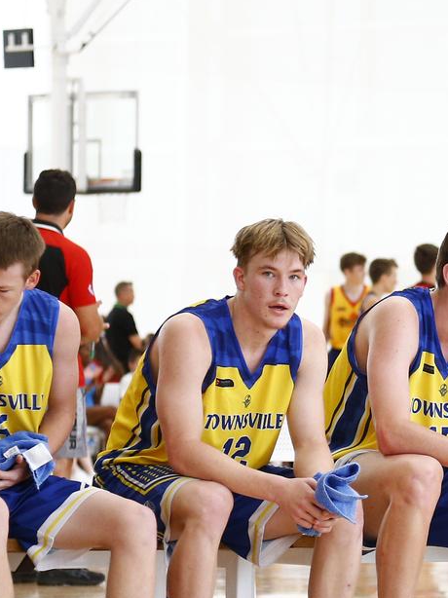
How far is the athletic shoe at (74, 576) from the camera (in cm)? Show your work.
Edge pixels: (36, 577), (104, 577)
Real size parallel to the image plane ≈ 28.2 cm
Apparent size = 104 − 36 = 68 px
Focal length ≈ 2860 px
Distance from the camera = focal length × real size / apparent size = 2860 × 28.2 / 68 = 1186.1 cm
